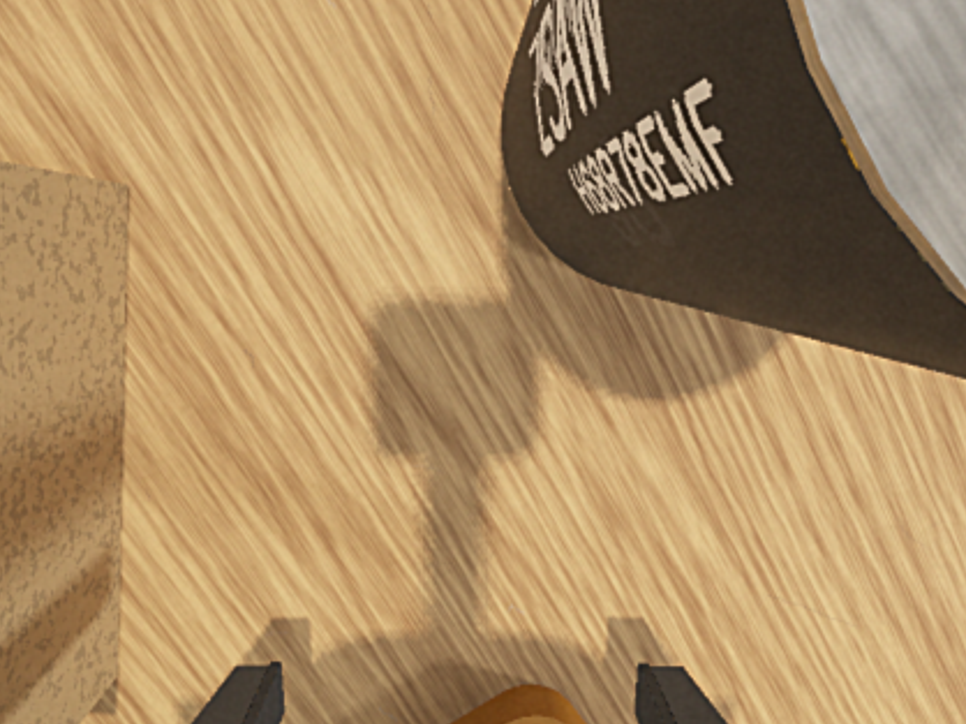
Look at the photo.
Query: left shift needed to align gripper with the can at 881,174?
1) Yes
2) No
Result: 2
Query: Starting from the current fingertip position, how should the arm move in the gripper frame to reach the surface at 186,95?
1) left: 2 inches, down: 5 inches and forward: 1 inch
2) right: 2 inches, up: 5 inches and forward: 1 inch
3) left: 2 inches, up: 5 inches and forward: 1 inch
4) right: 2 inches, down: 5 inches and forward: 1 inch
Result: 3
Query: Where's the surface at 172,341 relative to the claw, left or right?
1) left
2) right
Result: 1
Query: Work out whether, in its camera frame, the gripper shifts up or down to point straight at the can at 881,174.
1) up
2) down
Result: 1
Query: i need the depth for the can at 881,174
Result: 1 inch.
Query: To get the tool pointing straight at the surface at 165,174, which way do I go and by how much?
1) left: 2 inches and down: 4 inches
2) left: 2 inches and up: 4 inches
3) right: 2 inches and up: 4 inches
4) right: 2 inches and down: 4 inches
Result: 2
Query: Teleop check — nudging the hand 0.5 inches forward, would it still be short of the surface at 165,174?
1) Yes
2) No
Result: 1
